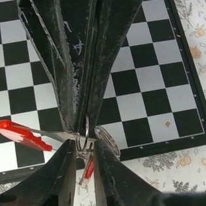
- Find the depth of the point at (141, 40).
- 42.4 cm
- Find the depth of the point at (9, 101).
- 37.9 cm
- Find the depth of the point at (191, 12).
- 47.0 cm
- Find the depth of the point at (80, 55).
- 13.1 cm
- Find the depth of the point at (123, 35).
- 13.3 cm
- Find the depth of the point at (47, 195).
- 7.6 cm
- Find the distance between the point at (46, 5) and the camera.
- 14.7 cm
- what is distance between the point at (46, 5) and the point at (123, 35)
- 4.5 cm
